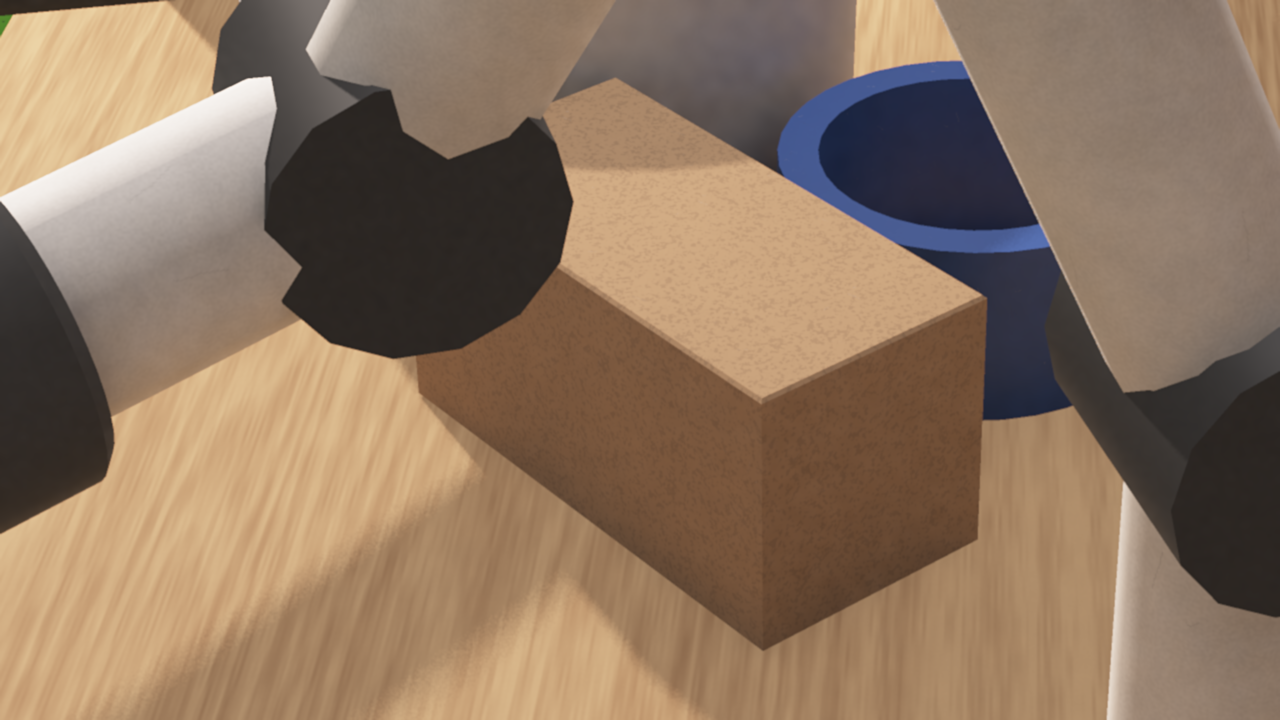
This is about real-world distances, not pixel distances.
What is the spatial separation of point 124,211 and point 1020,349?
0.30 m

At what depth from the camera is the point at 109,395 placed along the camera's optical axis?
0.54m

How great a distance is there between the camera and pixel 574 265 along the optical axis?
722 mm

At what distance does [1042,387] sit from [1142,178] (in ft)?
0.94

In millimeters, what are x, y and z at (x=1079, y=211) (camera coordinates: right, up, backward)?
(69, 23, -506)

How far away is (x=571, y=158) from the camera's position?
2.500 ft

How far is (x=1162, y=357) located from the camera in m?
0.52

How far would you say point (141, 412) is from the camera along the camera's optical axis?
0.80 metres

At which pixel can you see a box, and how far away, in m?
(732, 376), 0.682 m

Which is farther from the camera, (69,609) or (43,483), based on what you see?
(69,609)

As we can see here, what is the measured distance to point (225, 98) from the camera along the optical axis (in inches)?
21.66

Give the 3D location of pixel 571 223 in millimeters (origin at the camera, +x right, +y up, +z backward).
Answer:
(-16, 31, -737)

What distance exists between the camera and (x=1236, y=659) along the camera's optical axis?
21.99 inches

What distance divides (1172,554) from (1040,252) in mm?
216

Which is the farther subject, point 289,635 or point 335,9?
point 289,635

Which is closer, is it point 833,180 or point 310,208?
point 310,208

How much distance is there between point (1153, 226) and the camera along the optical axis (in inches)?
19.84

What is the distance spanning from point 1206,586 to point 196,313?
173 mm
